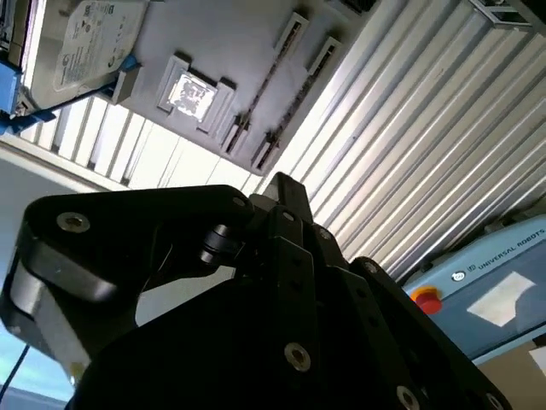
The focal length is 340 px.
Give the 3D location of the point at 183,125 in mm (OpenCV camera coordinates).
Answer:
(-91, -81, 345)

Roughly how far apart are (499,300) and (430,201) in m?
0.17

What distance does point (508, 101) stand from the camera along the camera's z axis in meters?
0.34

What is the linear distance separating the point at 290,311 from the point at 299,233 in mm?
41

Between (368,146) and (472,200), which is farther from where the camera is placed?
(472,200)

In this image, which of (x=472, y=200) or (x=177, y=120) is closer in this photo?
(x=177, y=120)

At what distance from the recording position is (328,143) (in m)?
0.37

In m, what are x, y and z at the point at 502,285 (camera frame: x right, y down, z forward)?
(0.292, 0.103, 0.423)

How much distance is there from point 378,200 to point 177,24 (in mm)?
283

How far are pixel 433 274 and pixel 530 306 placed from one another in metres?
0.16

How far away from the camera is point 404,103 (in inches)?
13.53

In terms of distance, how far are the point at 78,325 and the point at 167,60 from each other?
0.30 metres

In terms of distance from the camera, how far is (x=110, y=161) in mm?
377

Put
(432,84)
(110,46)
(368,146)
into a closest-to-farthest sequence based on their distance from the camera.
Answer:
(110,46) < (432,84) < (368,146)

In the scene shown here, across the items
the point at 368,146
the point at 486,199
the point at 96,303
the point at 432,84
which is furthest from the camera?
the point at 486,199

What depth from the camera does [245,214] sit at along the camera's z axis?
109mm

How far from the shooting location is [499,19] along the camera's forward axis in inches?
11.22

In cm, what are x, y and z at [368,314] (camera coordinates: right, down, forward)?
(2.4, 2.7, 8.3)

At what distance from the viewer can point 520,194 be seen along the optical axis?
39.8 centimetres

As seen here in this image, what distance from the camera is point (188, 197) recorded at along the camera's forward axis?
0.10 metres

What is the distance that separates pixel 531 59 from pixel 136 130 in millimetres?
400

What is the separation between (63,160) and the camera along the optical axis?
376mm
